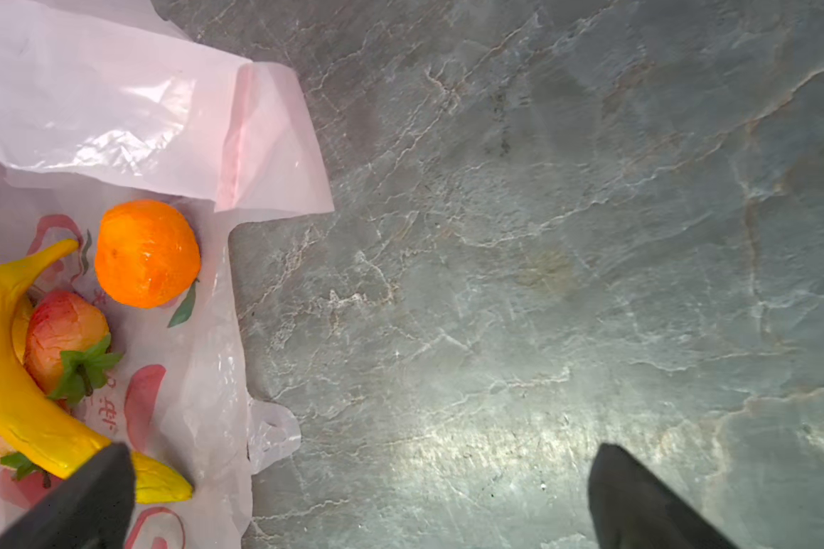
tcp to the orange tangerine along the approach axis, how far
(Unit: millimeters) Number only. 161
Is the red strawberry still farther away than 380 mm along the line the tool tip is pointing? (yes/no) no
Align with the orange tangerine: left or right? left
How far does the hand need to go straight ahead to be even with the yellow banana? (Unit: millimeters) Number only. 149
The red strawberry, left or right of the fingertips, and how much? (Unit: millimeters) left 186
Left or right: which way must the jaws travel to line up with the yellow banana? left
